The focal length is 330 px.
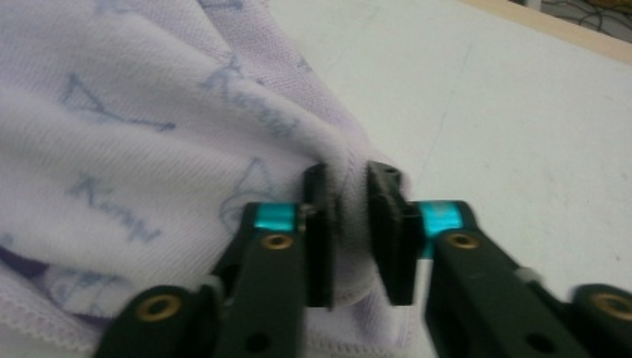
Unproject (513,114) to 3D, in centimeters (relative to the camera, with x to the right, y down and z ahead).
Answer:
(11.7, -3.8, 19.0)

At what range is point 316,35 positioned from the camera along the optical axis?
0.21 meters

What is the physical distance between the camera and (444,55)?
0.698ft

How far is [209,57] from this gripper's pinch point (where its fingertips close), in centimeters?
7.2

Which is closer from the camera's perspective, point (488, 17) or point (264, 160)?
point (264, 160)

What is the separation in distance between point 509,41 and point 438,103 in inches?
3.79

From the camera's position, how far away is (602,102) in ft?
0.67

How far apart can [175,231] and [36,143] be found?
0.05 m

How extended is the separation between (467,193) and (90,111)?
6.29 inches

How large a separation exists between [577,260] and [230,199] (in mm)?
153

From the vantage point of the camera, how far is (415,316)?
10.6 centimetres

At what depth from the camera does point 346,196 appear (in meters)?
0.10

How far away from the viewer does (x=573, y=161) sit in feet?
0.57

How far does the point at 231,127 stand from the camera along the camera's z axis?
0.368 feet

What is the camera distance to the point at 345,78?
0.627 feet

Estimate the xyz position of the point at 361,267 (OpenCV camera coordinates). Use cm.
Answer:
(1.4, 2.7, 9.7)

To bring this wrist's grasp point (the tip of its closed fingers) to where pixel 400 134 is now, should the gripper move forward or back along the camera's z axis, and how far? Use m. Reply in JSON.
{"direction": "forward", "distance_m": 0.060}

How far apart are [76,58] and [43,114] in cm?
2.2

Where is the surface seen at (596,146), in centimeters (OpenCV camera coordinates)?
(16.0, -1.8, 18.3)

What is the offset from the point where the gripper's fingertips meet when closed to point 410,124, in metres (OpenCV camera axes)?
(0.043, -0.036, 0.064)

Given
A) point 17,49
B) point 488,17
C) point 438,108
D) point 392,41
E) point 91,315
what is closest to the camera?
point 91,315

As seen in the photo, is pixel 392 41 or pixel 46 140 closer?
pixel 46 140

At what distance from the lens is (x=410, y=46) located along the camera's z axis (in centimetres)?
21.4

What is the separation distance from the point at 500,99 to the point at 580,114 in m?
0.05

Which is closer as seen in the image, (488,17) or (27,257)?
(27,257)

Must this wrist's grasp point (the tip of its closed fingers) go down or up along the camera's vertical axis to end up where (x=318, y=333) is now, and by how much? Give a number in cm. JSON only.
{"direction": "down", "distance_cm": 3.8}

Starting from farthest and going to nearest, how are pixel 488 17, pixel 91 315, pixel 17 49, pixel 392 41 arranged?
pixel 488 17 > pixel 392 41 > pixel 17 49 > pixel 91 315
